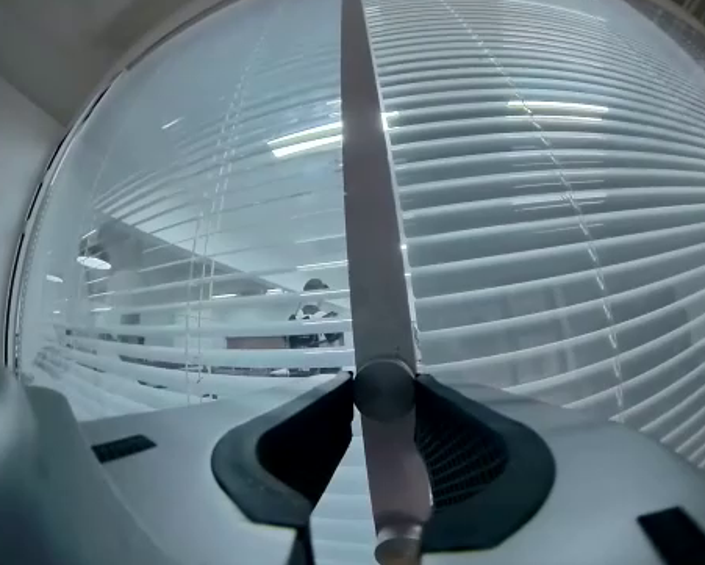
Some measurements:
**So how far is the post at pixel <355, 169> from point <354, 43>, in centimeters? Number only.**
20.4

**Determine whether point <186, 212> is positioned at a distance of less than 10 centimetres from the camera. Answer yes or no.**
No.

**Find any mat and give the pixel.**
No mat visible.

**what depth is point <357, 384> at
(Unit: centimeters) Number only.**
11.2

